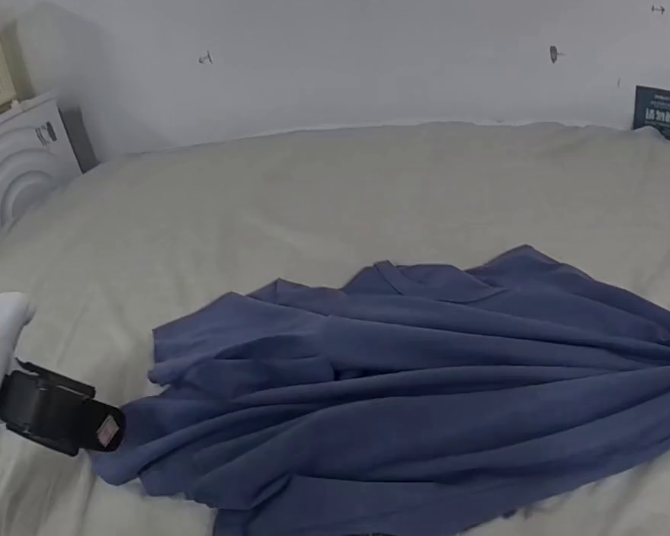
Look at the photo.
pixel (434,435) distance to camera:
26.2 cm
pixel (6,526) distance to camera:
27.7 cm
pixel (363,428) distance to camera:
27.3 cm
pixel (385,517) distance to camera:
23.3 cm
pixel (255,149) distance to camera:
101.1 cm
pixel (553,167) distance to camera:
65.9 cm
